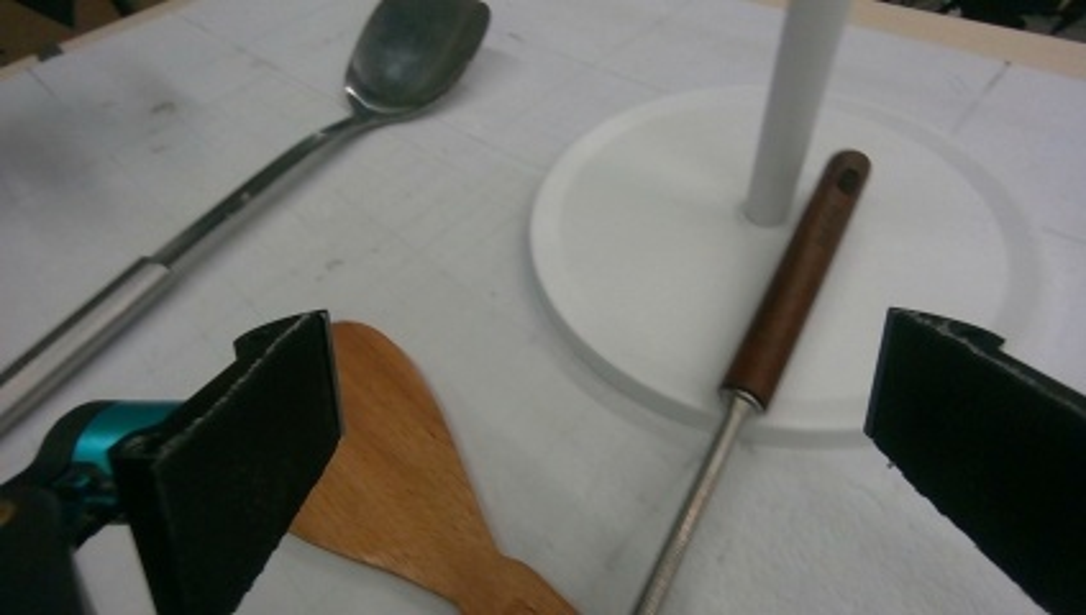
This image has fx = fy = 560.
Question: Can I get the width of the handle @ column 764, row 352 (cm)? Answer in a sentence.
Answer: The estimated width of the handle @ column 764, row 352 is 1.4 centimeters.

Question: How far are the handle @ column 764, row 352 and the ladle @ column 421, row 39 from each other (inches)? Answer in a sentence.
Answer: The actual distance between the handle @ column 764, row 352 and the ladle @ column 421, row 39 is close to 11.2 inches.

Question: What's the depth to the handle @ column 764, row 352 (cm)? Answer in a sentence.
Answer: Looking through the camera, the handle @ column 764, row 352 is about 17.8 centimeters away.

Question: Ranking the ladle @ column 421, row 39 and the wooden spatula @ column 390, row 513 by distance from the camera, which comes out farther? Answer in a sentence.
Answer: Comparing the wooden spatula @ column 390, row 513 and the ladle @ column 421, row 39, the more distant object is the ladle.

